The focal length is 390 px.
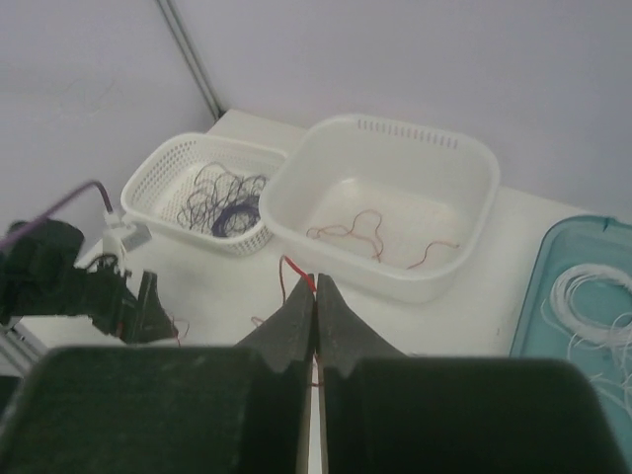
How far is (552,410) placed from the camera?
30mm

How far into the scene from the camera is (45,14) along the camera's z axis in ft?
2.25

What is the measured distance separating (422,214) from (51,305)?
23.50 inches

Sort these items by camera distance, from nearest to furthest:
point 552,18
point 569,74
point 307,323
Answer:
point 307,323 < point 552,18 < point 569,74

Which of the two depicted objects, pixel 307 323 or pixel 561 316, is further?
pixel 561 316

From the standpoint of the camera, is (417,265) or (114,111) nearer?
(417,265)

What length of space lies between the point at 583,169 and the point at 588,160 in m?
0.02

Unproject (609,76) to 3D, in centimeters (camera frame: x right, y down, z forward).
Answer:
(38.2, -21.6, 49.9)

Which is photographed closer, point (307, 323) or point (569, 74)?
point (307, 323)

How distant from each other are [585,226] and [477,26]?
33.8cm

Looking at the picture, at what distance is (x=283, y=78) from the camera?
2.752 feet

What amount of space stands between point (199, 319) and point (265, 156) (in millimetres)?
356

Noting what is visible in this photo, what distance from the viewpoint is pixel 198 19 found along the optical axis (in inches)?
32.95

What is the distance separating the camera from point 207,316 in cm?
69.9

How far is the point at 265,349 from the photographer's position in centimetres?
7.8

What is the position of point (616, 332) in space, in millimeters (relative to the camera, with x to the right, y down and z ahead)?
(434, 131, 552)

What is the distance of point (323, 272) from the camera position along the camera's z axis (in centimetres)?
70.6

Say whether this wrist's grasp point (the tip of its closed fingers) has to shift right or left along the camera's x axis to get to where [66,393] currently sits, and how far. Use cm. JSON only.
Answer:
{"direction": "left", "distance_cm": 1.9}

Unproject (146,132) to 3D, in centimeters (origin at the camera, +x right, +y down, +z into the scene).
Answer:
(-41.5, -26.6, 93.2)

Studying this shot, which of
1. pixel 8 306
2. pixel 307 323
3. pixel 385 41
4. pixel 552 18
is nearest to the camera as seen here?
pixel 307 323

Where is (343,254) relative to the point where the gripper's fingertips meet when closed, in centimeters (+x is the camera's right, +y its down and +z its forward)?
(3.8, 0.0, 40.1)

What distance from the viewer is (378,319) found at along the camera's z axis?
63.8cm

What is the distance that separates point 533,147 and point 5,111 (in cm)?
92.9

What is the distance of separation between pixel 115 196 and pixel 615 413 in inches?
40.60

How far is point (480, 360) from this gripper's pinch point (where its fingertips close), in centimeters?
11.8

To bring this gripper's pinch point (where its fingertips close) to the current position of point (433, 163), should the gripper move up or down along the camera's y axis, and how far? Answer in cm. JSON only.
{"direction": "up", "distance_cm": 15.5}

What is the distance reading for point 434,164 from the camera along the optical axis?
672 millimetres
